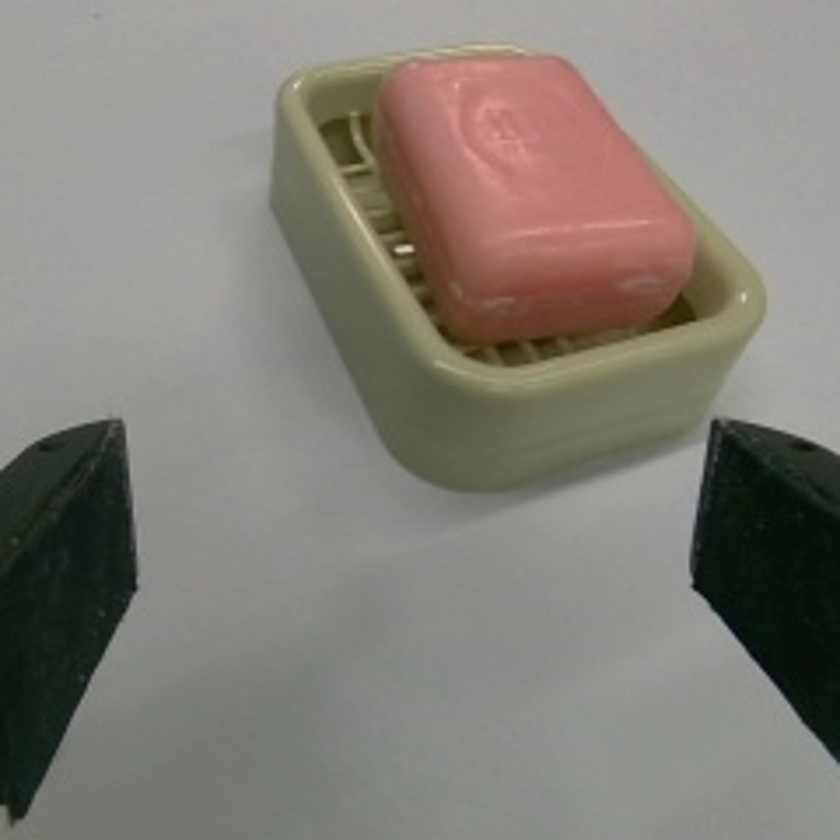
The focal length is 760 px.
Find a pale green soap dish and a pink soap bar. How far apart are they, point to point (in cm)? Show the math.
Pale green soap dish: at (502, 411), depth ~ 14.9 cm
Pink soap bar: at (544, 218), depth ~ 15.6 cm
Difference across the image ~ 4.1 cm
Depth difference = 15.6 - 14.9 = 0.7 cm
Distance = sqrt(difference across the image**2 + depth difference**2) = sqrt(4.1**2 + 0.7**2) = 4.2 cm
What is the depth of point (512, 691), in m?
0.141
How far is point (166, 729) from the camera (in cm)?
13.3
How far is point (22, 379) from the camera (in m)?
0.177
